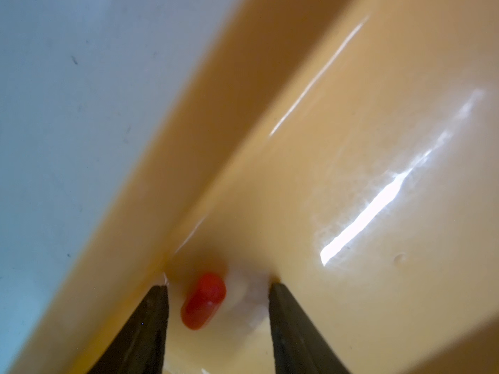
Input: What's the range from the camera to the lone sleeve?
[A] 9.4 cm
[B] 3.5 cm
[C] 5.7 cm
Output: [A]
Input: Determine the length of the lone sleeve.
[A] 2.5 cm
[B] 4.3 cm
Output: [A]
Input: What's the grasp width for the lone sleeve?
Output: 1.3 cm
